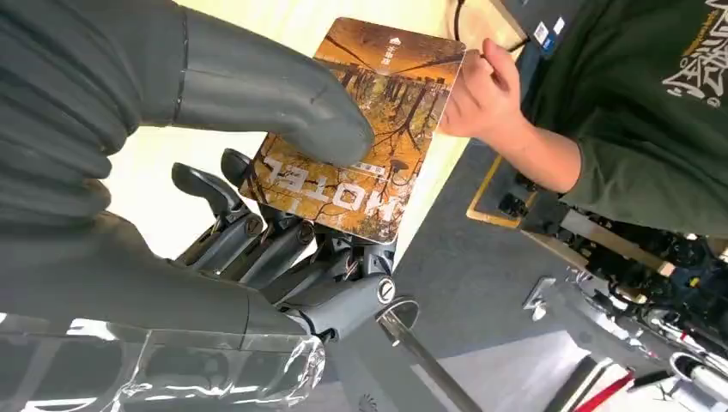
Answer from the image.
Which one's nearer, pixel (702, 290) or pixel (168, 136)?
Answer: pixel (168, 136)
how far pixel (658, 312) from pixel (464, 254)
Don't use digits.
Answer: three feet
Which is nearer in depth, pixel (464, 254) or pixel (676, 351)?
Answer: pixel (676, 351)
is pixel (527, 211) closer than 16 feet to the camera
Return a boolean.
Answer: true
